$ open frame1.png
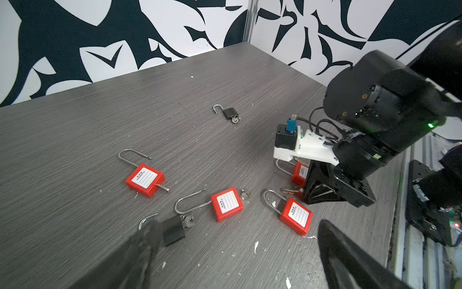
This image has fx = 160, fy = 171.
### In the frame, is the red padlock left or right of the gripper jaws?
left

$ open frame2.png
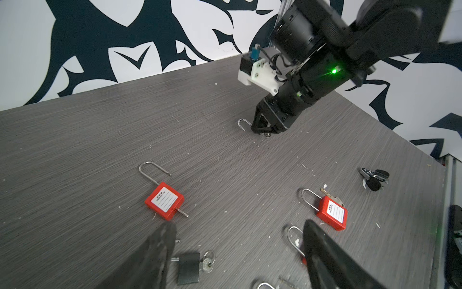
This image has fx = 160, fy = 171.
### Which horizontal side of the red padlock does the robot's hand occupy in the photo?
left

